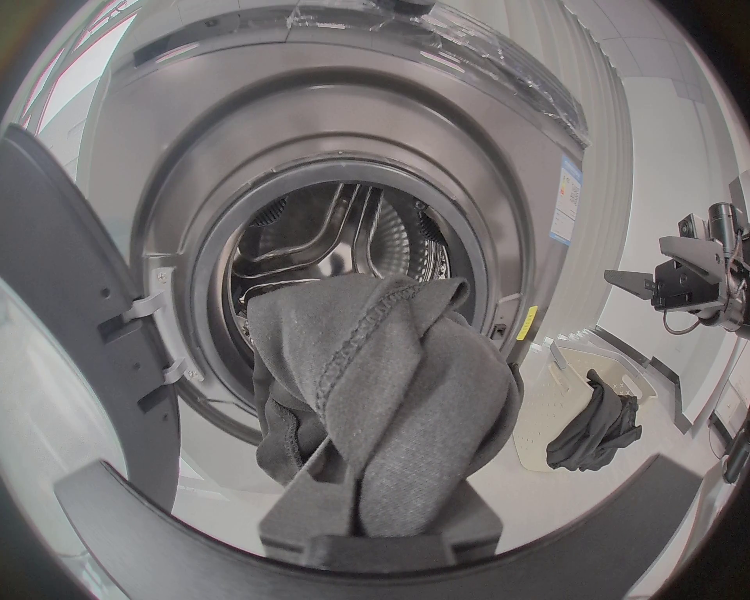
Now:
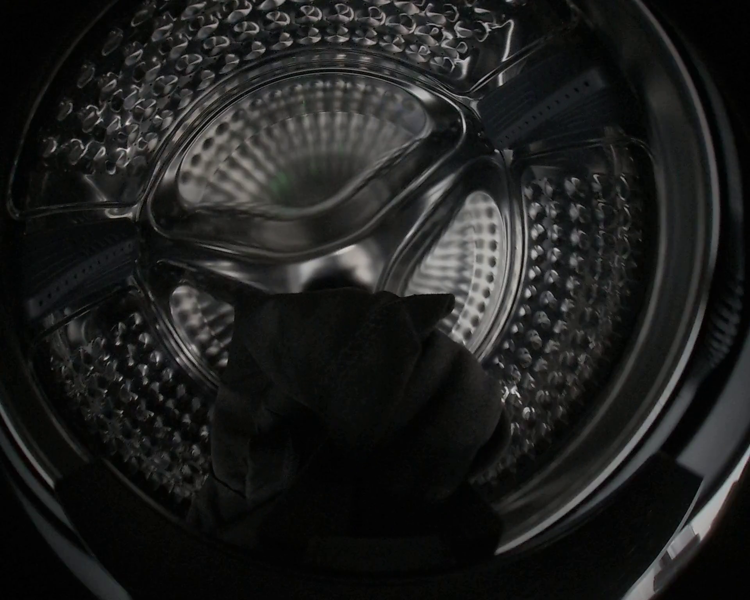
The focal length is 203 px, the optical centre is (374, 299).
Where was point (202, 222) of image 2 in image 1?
[267, 265]
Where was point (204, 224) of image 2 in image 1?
[268, 265]
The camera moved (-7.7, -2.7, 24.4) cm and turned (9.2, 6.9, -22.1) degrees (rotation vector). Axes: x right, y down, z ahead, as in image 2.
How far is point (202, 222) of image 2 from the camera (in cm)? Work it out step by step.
Match in image 1: (267, 265)
Lens distortion: too large to triangulate
Depth: about 16.3 cm
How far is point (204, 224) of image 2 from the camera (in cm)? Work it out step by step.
Match in image 1: (268, 265)
Lens distortion: too large to triangulate
Depth: about 16.3 cm
